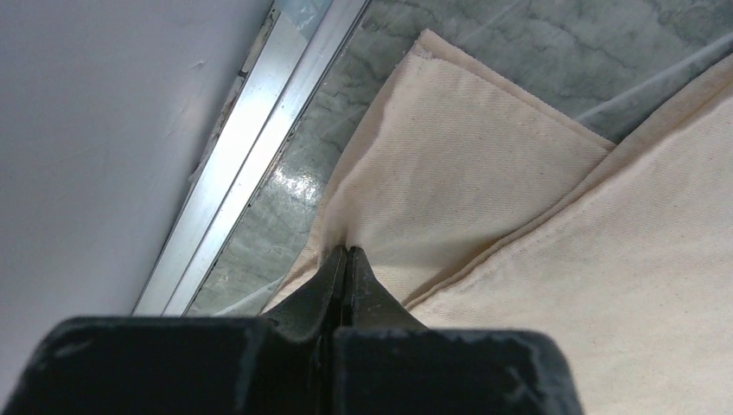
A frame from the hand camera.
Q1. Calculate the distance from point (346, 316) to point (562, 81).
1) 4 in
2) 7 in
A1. 1

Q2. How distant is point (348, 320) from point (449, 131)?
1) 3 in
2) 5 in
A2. 1

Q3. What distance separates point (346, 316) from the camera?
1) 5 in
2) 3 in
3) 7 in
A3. 2

